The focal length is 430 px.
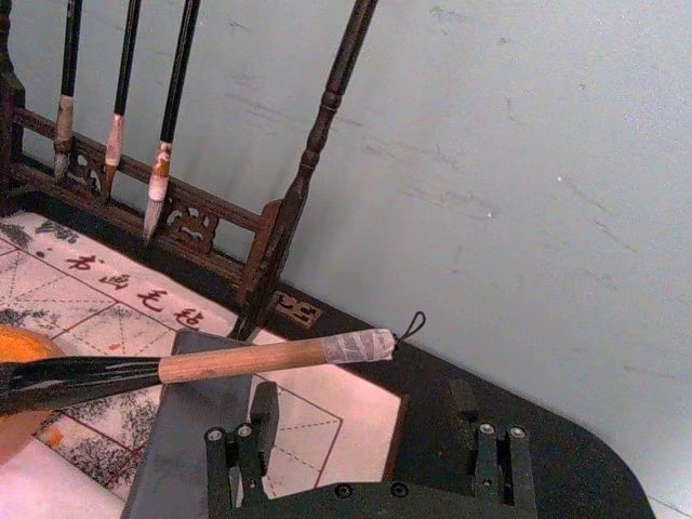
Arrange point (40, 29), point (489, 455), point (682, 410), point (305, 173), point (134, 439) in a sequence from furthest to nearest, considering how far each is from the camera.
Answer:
point (40, 29) → point (682, 410) → point (305, 173) → point (134, 439) → point (489, 455)

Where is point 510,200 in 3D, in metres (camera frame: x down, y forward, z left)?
(-0.052, 0.371, -0.146)

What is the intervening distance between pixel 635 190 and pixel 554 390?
20.5 cm

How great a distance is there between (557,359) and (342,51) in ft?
1.120

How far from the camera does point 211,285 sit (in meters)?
0.395

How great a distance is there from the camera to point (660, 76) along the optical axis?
0.311 m

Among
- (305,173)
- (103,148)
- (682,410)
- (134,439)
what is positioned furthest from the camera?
(682,410)

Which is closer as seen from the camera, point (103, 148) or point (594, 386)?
point (103, 148)

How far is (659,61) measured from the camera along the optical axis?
12.14 inches

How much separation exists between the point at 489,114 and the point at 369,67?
109mm

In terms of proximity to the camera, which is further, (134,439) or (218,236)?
(218,236)

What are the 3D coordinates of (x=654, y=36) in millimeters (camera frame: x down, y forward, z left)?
(-161, 304, -224)

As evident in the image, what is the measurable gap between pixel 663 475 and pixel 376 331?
1.359 ft

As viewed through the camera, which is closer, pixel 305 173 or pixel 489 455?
pixel 489 455

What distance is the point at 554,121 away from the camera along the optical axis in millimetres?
340

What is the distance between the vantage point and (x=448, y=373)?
0.417m

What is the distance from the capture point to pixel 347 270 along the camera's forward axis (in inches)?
17.21

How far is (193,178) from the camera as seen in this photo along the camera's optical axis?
1.478 ft

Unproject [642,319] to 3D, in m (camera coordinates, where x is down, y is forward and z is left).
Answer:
(0.053, 0.376, -0.267)

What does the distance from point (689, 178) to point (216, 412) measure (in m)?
0.379

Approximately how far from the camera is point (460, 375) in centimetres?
42.0

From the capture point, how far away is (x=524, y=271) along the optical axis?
0.390 metres

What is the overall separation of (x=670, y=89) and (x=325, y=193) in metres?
0.285
